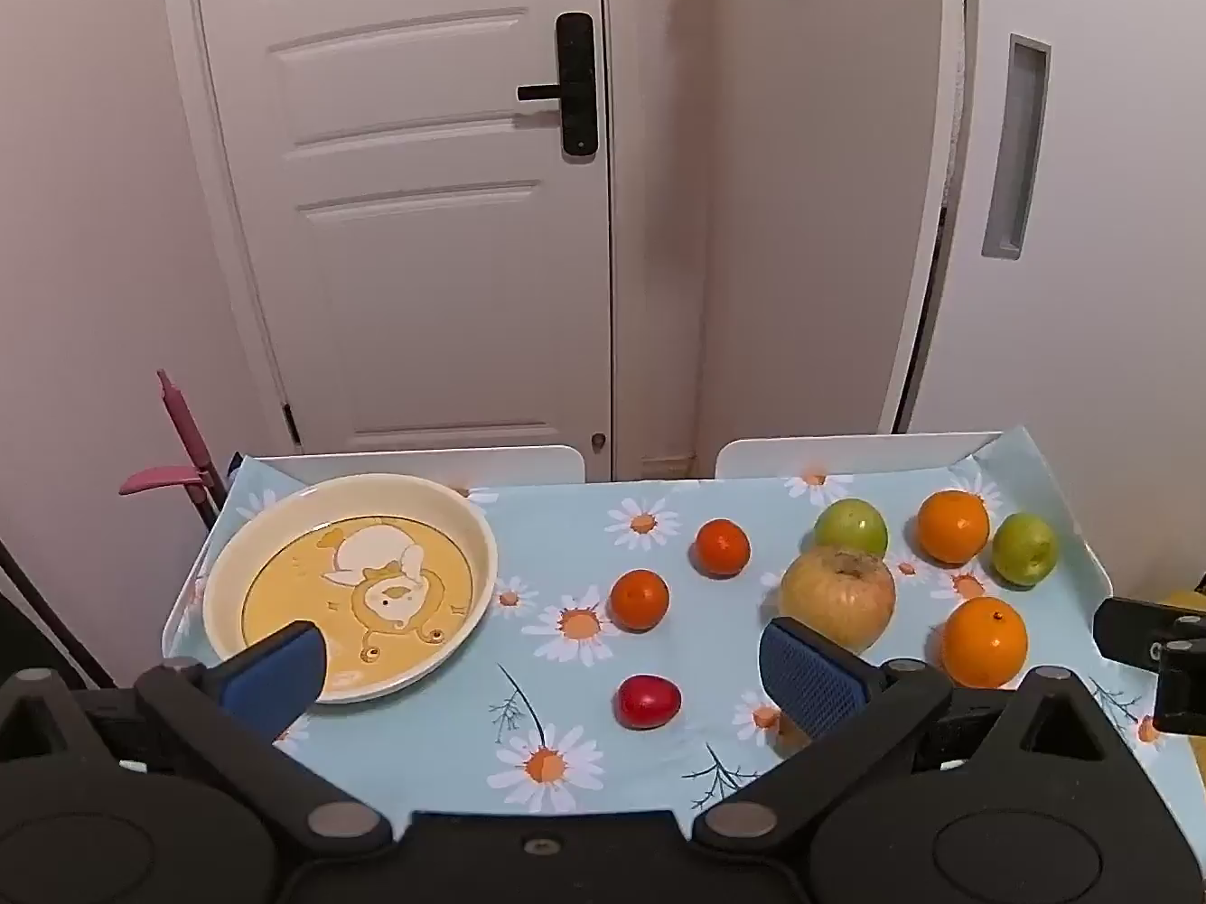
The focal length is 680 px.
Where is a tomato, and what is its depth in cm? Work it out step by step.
Location: (637, 597)
Edges: (617, 622), (661, 578)
Size in the image = √((661 - 617)² + (622 - 578)²) = 62 px
Physical size ≈ 3.9 cm
Depth = focal length × physical size / size in the image = 680 × 3.9 / 62 = 42.8 cm
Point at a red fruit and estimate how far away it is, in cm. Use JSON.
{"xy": [647, 703], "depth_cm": 35.6}
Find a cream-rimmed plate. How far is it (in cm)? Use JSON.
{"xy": [386, 560], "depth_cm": 47.7}
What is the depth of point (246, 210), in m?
1.233
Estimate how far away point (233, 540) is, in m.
0.455
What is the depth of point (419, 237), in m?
1.288
